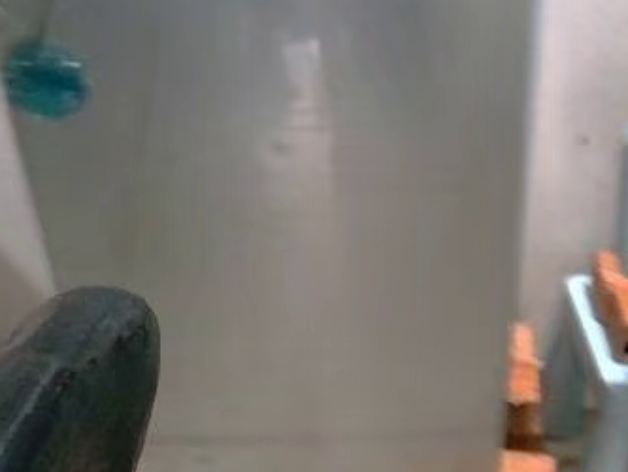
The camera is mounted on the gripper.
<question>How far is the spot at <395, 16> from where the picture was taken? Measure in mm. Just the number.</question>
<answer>601</answer>
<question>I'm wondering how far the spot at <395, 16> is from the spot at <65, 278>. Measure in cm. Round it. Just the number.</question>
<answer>39</answer>
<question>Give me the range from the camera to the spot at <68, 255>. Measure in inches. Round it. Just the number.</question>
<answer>28</answer>
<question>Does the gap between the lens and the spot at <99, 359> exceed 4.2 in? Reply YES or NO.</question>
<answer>NO</answer>
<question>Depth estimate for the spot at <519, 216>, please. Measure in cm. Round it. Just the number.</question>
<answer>69</answer>
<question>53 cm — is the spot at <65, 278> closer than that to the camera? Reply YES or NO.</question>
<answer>NO</answer>
